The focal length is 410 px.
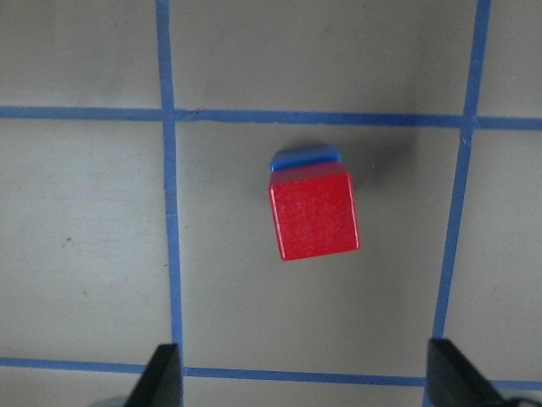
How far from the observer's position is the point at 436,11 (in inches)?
11.72

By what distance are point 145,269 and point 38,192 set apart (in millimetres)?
111

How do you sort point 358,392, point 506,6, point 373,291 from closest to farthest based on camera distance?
1. point 506,6
2. point 373,291
3. point 358,392

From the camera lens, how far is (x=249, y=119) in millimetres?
323

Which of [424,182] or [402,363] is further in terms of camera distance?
[402,363]

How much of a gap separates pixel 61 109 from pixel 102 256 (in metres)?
0.127

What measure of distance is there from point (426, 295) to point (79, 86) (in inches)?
13.25

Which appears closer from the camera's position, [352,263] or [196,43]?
[196,43]

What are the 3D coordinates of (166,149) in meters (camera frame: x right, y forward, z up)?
(-0.085, 0.332, 0.044)

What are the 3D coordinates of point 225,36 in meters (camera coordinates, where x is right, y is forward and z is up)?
(-0.034, 0.308, 0.126)

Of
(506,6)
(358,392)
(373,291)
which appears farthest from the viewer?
(358,392)

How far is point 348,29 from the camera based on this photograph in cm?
30.3

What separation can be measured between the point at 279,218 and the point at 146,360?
0.231 meters

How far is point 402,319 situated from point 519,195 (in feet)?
0.468

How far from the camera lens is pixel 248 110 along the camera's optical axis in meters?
0.321

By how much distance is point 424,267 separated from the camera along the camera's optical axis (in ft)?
1.143

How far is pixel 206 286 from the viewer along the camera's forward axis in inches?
14.24

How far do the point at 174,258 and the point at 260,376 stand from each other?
0.458 feet

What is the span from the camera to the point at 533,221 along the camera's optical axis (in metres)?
0.335

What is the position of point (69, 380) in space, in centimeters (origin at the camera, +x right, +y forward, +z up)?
(-19.6, 39.3, -17.2)

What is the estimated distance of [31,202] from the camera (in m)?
0.348

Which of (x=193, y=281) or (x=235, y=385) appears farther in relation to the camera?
(x=235, y=385)

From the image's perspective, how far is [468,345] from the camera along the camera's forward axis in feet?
1.200
